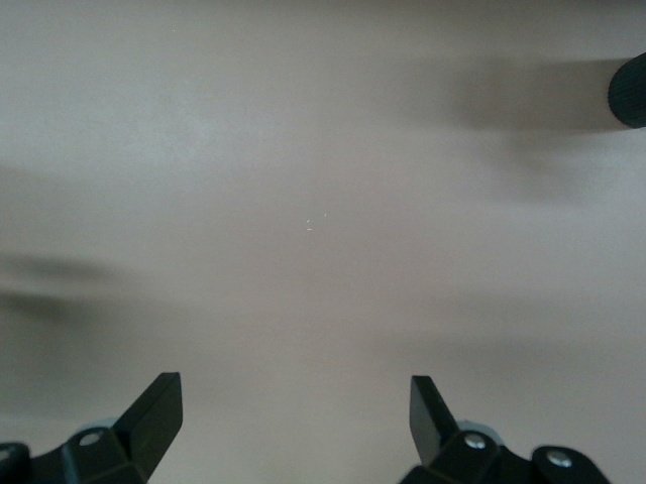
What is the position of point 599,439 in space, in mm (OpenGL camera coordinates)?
(429, -307, -608)

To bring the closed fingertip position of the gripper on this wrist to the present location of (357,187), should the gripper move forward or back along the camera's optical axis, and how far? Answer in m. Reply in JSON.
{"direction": "forward", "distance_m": 0.408}

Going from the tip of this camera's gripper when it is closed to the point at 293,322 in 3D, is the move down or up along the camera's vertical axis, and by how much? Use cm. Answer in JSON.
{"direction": "down", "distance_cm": 6.1}

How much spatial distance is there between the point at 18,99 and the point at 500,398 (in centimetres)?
85.9

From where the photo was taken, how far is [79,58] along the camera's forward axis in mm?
563

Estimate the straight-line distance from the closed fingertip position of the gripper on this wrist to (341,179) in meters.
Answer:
0.437

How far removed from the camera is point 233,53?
1.820 ft

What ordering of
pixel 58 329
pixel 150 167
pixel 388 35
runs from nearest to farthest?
1. pixel 388 35
2. pixel 150 167
3. pixel 58 329

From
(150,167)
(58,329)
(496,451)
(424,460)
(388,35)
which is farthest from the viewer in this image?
(58,329)

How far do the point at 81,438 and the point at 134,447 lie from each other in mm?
15

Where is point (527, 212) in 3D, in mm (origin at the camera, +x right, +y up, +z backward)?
(295, 46, -568)

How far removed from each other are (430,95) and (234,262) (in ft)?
1.234

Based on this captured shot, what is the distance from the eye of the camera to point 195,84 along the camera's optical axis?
1.843ft

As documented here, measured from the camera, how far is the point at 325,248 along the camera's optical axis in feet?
1.921

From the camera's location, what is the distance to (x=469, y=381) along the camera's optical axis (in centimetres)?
60.4

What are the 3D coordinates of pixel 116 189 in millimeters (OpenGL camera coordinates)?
(-315, 82, -586)

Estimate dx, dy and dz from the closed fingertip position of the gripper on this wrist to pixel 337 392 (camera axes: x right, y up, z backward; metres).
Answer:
(0.030, -0.176, -0.450)

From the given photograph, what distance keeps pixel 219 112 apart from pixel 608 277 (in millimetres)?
623

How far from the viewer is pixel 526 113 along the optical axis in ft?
1.805

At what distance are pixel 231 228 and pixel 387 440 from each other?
41.5 centimetres

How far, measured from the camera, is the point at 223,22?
1.803 feet

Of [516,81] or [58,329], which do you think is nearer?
[516,81]

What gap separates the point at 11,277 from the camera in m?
0.609

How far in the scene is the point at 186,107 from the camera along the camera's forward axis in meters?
0.566

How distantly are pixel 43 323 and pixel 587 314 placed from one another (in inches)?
33.31

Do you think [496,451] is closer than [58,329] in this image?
Yes

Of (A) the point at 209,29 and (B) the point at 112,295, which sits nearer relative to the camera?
(A) the point at 209,29
